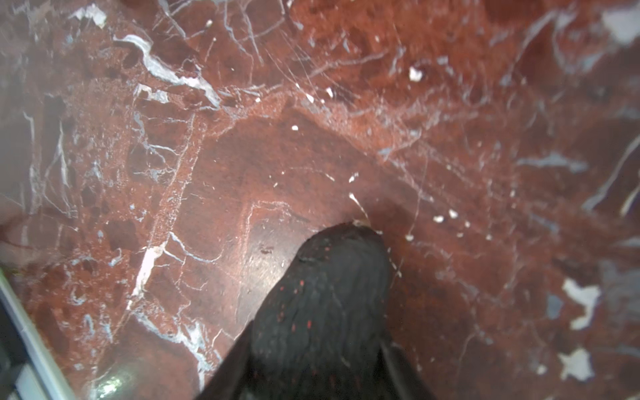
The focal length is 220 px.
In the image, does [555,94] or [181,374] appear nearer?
[555,94]

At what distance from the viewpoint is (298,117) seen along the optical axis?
0.417ft

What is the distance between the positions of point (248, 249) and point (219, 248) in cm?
2.0

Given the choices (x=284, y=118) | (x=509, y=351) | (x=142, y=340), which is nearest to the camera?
(x=509, y=351)

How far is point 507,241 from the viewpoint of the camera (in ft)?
0.307

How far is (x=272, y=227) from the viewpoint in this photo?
12.7cm

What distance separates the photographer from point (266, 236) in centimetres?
12.8

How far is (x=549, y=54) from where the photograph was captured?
3.69 inches

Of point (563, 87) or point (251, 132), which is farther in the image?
point (251, 132)

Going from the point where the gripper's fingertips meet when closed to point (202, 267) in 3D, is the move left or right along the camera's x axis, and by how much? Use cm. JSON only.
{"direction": "left", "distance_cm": 6.7}

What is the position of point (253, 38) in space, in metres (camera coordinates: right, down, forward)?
(-0.036, -0.095, 0.140)

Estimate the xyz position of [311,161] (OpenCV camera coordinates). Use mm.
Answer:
(0, -20, 123)

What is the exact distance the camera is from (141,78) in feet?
0.557

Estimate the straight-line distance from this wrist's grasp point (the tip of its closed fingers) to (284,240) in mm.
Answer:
45

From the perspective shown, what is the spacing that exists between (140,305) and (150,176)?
0.084m

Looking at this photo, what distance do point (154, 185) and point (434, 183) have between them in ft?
0.574

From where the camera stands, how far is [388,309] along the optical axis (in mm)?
106

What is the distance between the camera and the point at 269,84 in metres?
0.134

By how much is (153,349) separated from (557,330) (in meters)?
0.213

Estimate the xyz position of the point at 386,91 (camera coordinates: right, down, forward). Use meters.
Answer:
(0.038, -0.051, 0.113)

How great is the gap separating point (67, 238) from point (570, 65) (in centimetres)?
32.8

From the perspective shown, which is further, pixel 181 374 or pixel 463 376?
pixel 181 374

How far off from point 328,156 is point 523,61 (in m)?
0.092

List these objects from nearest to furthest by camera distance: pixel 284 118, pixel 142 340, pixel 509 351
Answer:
1. pixel 509 351
2. pixel 284 118
3. pixel 142 340

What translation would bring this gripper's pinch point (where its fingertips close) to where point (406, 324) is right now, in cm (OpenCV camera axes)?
(4.4, 0.2, 0.9)

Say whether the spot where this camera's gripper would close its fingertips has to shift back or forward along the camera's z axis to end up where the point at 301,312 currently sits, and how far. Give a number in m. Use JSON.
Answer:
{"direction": "back", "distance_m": 0.024}

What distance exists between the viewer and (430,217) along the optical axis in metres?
0.103
